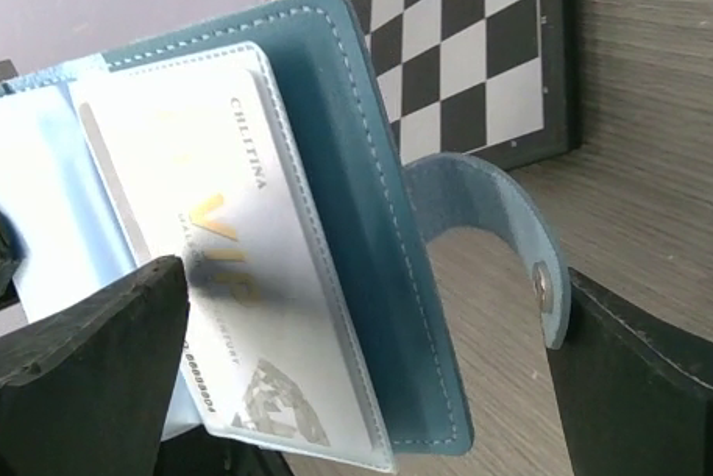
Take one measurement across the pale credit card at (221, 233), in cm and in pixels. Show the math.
Real size ≈ 9.3 cm
Opposite edges: (164, 62), (294, 452)
Size in the image = √((294 - 164)² + (452 - 62)²) = 411 px
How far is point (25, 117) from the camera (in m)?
0.16
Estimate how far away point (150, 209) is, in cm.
15.0
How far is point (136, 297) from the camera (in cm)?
11.7
